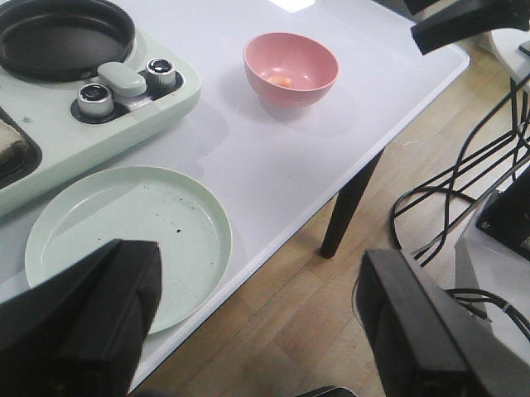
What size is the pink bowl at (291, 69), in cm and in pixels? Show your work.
True span ≈ 13.4 cm
Edge pixels: (245, 70), (338, 70)
Apparent span = 338 − 245 = 93 px
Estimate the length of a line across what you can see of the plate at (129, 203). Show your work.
True span ≈ 18.3 cm
Edge pixels: (47, 206), (222, 275)
Apparent span = √((222 − 47)² + (275 − 206)²) = 188 px
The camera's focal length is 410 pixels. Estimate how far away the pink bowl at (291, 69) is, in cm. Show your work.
Distance from the camera = focal length × true span ÷ apparent span = 410 × 13.4 ÷ 93 = 59.1 cm
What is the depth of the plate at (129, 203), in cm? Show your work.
Distance from the camera = focal length × true span ÷ apparent span = 410 × 18.3 ÷ 188 = 39.9 cm
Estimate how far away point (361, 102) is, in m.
0.622
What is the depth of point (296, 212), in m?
0.467
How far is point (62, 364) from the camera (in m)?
0.072
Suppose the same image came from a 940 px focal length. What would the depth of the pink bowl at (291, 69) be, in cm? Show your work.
Distance from the camera = focal length × true span ÷ apparent span = 940 × 13.4 ÷ 93 = 135.4 cm
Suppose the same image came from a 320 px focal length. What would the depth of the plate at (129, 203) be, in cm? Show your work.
Distance from the camera = focal length × true span ÷ apparent span = 320 × 18.3 ÷ 188 = 31.1 cm
